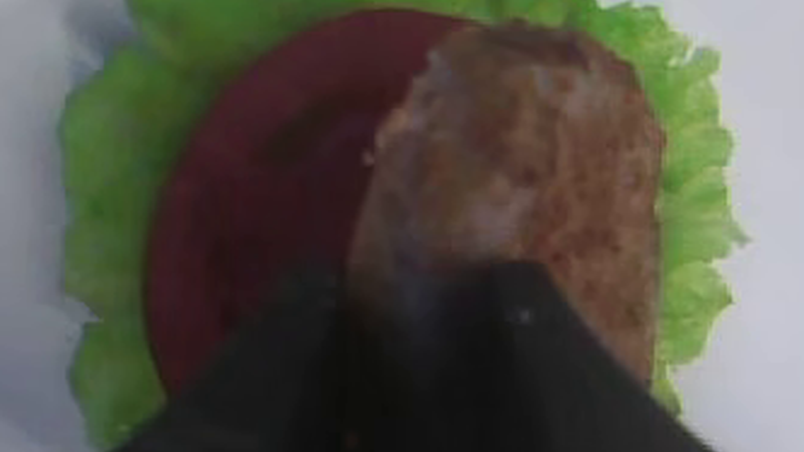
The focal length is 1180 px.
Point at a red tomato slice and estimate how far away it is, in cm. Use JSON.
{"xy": [264, 189], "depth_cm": 17.9}
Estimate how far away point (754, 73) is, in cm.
23.9
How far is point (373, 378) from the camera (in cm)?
11.5
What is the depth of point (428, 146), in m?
0.117
